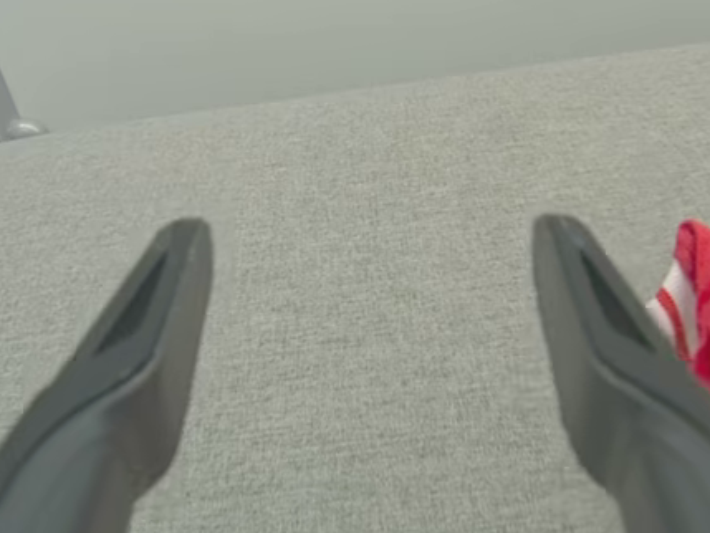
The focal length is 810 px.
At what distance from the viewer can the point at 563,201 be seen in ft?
0.953

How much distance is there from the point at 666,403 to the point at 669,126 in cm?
27.0

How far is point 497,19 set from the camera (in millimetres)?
593

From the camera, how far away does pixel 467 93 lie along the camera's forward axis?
0.380 metres

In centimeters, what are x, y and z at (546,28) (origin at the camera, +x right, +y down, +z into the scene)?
(14.5, -17.9, 59.7)

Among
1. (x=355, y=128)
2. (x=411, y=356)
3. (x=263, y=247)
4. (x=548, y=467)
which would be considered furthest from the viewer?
(x=355, y=128)

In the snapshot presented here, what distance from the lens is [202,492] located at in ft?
0.716

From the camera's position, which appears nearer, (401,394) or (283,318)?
(401,394)

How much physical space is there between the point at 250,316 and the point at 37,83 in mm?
466

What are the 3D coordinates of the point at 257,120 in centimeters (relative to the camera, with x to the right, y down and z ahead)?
(-4.7, -7.1, 38.7)

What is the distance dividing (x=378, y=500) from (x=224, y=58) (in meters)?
0.480

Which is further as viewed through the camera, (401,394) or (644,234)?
(644,234)

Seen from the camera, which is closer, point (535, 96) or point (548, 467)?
point (548, 467)

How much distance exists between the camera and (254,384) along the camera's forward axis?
0.243m

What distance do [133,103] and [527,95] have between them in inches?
15.14

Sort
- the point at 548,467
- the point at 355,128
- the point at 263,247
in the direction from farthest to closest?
1. the point at 355,128
2. the point at 263,247
3. the point at 548,467

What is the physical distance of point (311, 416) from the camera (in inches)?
9.11

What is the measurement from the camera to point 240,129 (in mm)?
382

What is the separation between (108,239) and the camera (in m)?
0.314

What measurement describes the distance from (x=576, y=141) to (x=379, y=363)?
138 mm

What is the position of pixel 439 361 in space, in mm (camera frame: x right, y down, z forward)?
(25, 27, 240)

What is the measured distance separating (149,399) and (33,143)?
0.369m

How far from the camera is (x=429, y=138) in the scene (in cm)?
34.2
